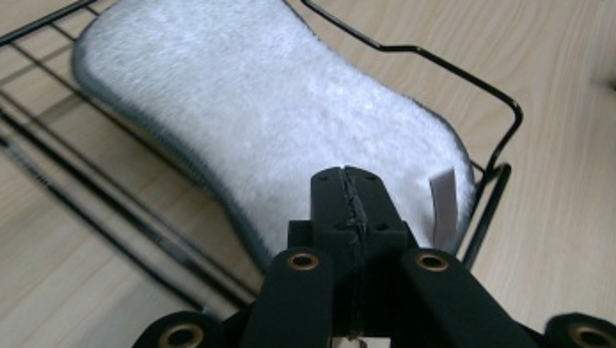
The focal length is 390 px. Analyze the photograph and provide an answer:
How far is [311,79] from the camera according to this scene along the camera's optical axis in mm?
156

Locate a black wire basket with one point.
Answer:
[428,50]

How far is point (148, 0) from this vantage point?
0.16m

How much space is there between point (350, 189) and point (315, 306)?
0.04 meters

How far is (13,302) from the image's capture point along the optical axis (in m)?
0.14

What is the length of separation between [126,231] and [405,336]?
127mm

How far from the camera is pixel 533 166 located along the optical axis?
0.23 m

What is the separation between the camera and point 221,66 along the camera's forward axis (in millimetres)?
153

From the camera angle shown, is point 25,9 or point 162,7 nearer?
point 162,7

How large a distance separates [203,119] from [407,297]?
0.10 meters

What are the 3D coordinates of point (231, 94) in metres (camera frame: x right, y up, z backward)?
(-0.029, 0.030, -0.149)

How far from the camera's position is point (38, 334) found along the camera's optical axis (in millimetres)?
134

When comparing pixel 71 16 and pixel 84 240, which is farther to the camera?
pixel 71 16

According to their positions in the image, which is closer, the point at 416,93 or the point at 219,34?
the point at 219,34

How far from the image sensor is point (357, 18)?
0.888 feet

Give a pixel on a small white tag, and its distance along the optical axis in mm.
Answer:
(442, 206), 123 mm

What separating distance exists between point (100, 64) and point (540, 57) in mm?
305

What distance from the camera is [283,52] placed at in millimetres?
160

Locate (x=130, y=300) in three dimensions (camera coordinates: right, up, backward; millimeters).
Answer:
(-68, -49, -147)
